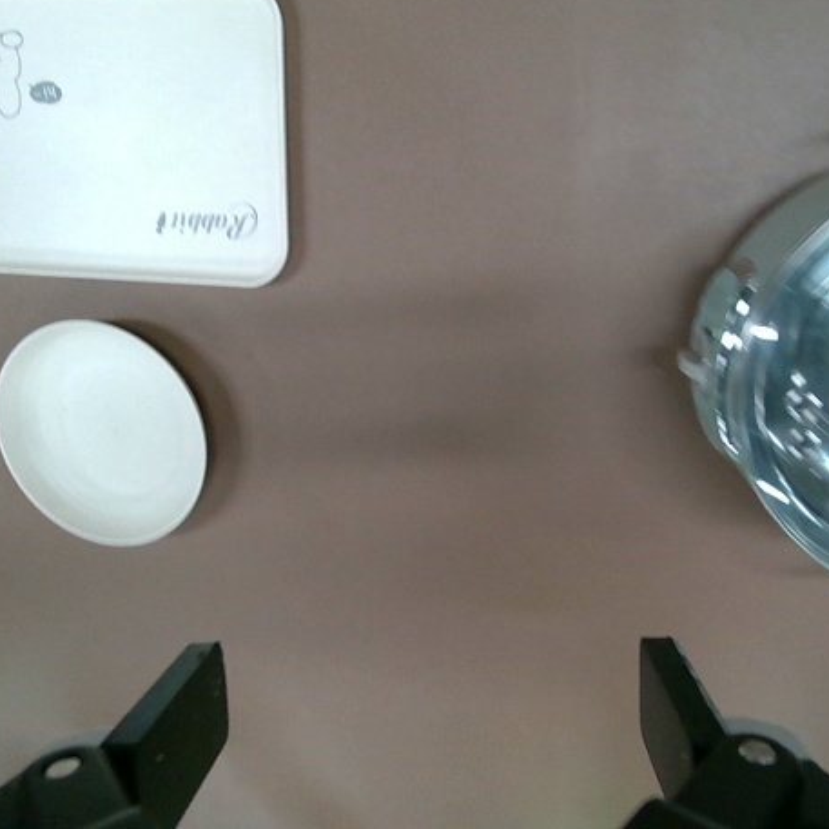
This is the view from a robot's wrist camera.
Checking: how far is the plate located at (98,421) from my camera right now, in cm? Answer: 61.0 cm
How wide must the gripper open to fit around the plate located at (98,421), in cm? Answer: 19.8 cm
